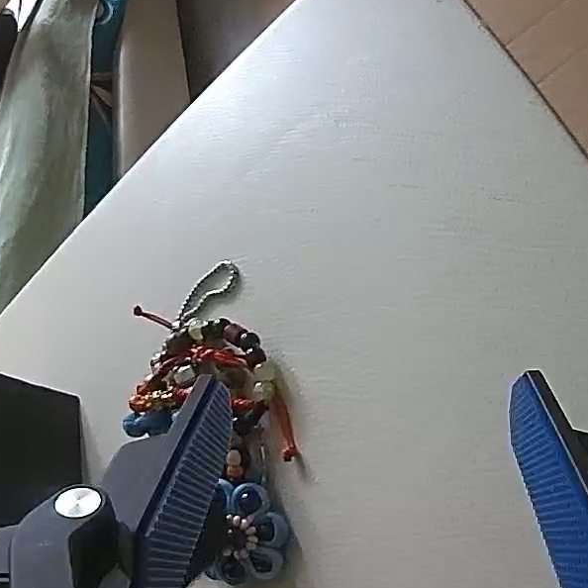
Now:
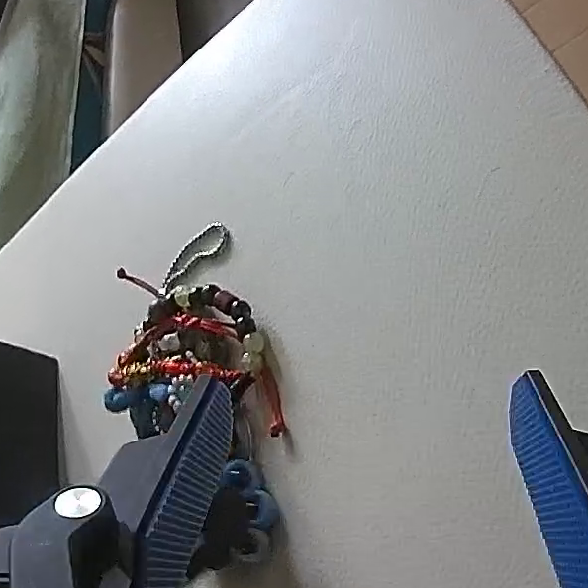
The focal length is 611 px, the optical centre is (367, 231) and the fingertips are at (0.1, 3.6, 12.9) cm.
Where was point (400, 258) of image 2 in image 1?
[400, 287]
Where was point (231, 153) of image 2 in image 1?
[237, 193]
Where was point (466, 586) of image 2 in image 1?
out of view
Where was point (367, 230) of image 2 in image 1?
[368, 261]
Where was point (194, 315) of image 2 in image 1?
[208, 347]
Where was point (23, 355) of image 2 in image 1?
[45, 394]
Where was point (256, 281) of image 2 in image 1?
[265, 314]
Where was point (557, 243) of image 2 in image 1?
[546, 268]
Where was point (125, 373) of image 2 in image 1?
[146, 400]
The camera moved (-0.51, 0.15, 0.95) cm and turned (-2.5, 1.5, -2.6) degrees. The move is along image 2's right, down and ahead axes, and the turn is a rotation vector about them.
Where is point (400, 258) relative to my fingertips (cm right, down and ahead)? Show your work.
In image 1: (400, 287)
Lens distortion: small
With the camera's turn undone = (400, 287) rotated by (2.5, -1.5, 2.6) degrees = (382, 261)
Disparity in x = 382 - 400 = -18 px
Pixels from centre = 382 - 367 = 15 px
Depth = (focal length * move right - pixels from centre * move ahead) / disparity = (611 * (-0.51) - 15 * 0.95) / (-18) = (-311.61 - 14.25) / (-18) = -325.86 / (-18) = 18.1 cm
Right of the camera = (x - centre x) * depth / focal length = (400 - 367) * 18.1 / 611 = 1.0 cm
Down from the camera = (y - centre y) * depth / focal length = (258 - 231) * 18.1 / 611 = 0.8 cm
From the fingertips = (right, down, depth) - fingertips = (1.0, 0.8, 18.1) - (0.1, 3.6, 12.9) = (0.9, -2.8, 5.2) cm
If I closed now, would that point be between the fingertips? no
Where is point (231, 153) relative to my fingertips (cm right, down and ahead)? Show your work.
In image 1: (237, 193)
Lens distortion: small
With the camera's turn undone = (237, 193) rotated by (2.5, -1.5, 2.6) degrees = (222, 160)
Disparity in x = 222 - 231 = -9 px, too small to triangulate
Estimated depth: about 26.4 cm
Right of the camera = (x - centre x) * depth / focal length = (231 - 367) * 26.4 / 611 = -5.9 cm
Down from the camera = (y - centre y) * depth / focal length = (153 - 231) * 26.4 / 611 = -3.4 cm
From the fingertips = (right, down, depth) - fingertips = (-5.9, -3.4, 26.4) - (0.1, 3.6, 12.9) = (-6.0, -7.0, 13.5) cm
If I closed now, would that point be between the fingertips? no
